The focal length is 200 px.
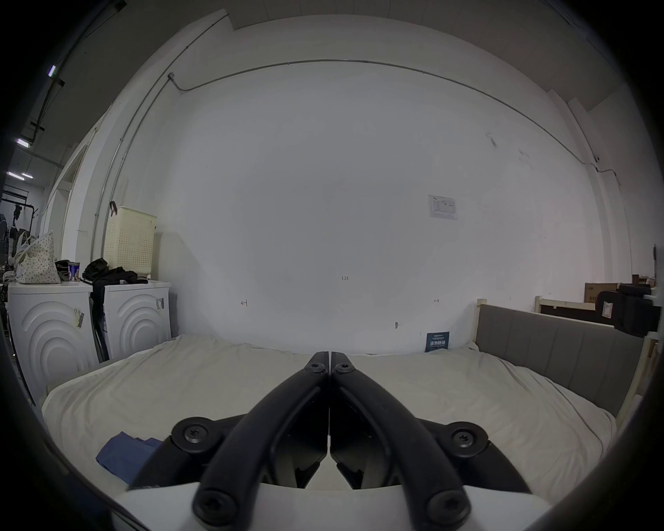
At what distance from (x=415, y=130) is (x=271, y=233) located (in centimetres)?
135.1

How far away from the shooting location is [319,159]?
4.029 feet

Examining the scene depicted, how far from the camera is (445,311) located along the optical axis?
115.4 centimetres

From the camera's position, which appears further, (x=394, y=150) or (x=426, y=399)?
(x=394, y=150)

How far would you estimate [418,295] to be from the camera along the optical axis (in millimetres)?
1167

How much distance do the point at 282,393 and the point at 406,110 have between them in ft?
6.227

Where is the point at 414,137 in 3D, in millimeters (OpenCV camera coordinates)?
(633, -991, 1218)

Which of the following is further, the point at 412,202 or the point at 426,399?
the point at 412,202

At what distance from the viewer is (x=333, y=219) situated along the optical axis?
1207 mm

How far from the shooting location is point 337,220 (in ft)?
3.956

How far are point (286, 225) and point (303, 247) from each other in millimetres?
187

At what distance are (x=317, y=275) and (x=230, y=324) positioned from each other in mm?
694

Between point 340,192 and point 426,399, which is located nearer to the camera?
point 426,399

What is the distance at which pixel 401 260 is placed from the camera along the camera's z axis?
3.878 ft

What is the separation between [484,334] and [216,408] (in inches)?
56.09

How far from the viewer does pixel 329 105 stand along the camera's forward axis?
124.6 centimetres

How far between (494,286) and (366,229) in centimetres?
107.2

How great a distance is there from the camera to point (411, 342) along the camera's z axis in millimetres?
1149

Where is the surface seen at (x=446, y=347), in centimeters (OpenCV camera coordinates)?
(78.4, 56.0, 113.3)

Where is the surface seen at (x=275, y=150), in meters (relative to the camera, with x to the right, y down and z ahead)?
(-0.420, -0.850, 1.243)

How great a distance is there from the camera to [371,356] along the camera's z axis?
3.551 ft
